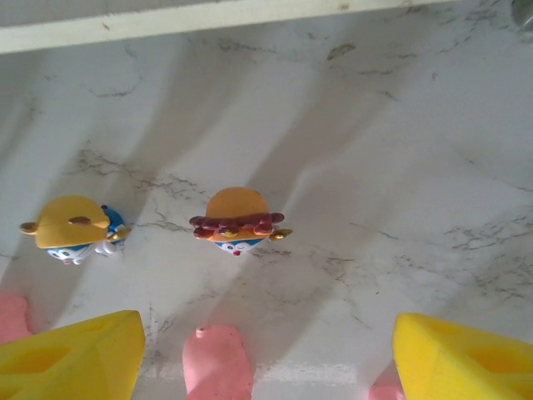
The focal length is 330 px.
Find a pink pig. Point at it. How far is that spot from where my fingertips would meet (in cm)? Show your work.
Where the fingertips would meet: at (268, 329), depth ≈ 9.3 cm
Pink pig: at (217, 368), depth ≈ 14.5 cm
Forward = object depth − fingertip depth = 14.5 − 9.3 = 5.2 cm
Right of the fingertips ≈ -2.2 cm
Down from the fingertips ≈ 3.8 cm
Straight-line distance = √(forward² + right² + down²) = √(5.2² + (-2.2)² + 3.8²) = 6.8 cm
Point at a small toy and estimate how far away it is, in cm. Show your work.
Position in the image: (237, 221)
Edge pixels: (194, 236), (268, 208)
Apparent size = √((268 − 194)² + (236 − 208)²) = 79 px
Real size ≈ 3.2 cm
Distance = focal length × real size / apparent size = 330 × 3.2 / 79 = 13.4 cm
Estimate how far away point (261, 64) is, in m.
0.169
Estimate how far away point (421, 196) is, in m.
0.163
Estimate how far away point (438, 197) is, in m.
0.162
